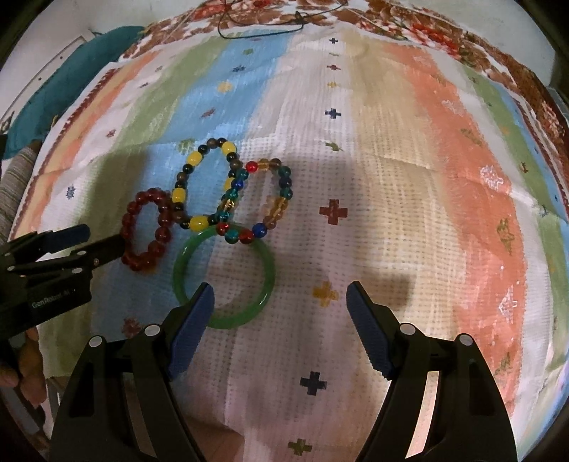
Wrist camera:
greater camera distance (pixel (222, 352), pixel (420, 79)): Pixel (420, 79).
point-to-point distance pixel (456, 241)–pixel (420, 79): 270 mm.
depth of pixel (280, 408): 105 mm.
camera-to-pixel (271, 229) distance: 150 mm.
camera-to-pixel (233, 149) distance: 179 mm.
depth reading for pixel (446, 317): 117 mm.
